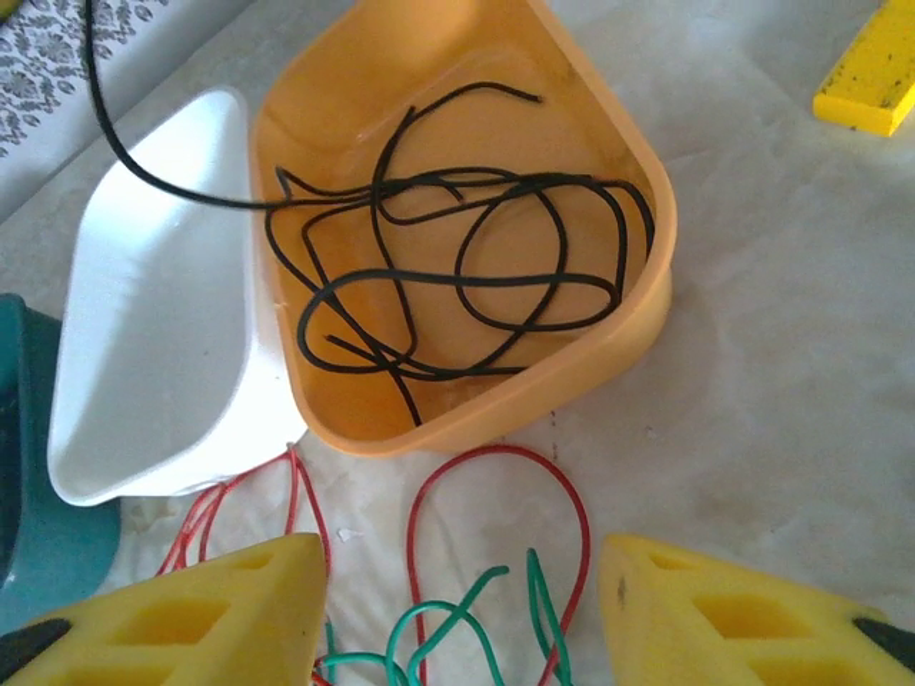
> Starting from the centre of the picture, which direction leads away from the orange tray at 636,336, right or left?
left
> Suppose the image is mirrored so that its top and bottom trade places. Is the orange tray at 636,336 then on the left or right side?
right
